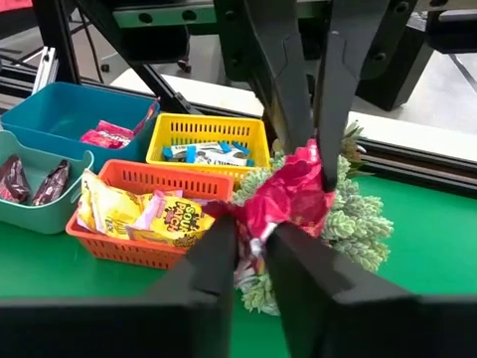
To center the gripper on the plant ball seen at (x=352, y=224), go left or right? Return JSON.
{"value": "right"}
If we only count the gripper's forward direction, how far is the plant ball seen at (x=352, y=224) from the fingertips? In cm, please. Return JSON.
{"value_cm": 10.8}
